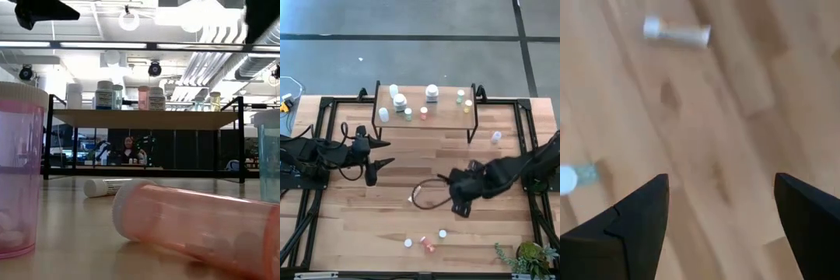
Q1. How much left-right adjustment before the fingers are lined up with the blue-green bottle @ x=569, y=178, in mm? A rough figure will do.
A1. The arm's lateral step to align the jaws with the blue-green bottle @ x=569, y=178 is 134mm left.

Q2. By how much should the gripper move forward to bring its tips level with the blue-green bottle @ x=569, y=178, in mm? A rough figure will do.
A2. The along-axis distance from the fingertips to the blue-green bottle @ x=569, y=178 works out to 109mm.

